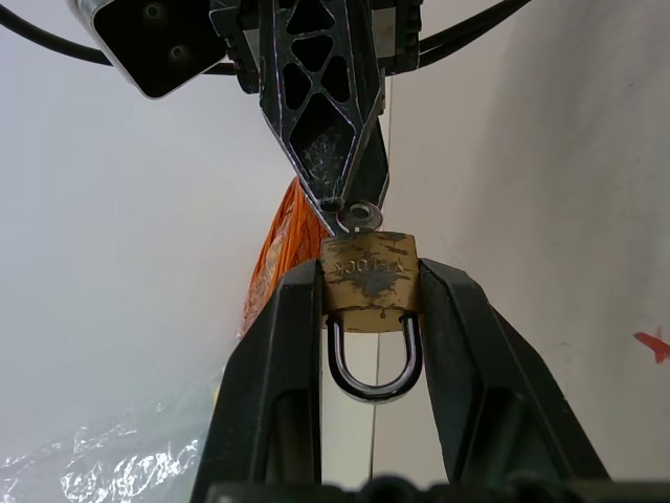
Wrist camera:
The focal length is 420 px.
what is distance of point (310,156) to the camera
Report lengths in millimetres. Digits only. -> 95
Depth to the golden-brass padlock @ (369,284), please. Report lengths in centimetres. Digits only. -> 9.1
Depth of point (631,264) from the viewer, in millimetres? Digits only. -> 167
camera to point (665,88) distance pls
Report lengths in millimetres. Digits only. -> 176
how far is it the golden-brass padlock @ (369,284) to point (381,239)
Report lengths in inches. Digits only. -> 0.5
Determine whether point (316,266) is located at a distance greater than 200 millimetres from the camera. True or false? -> False
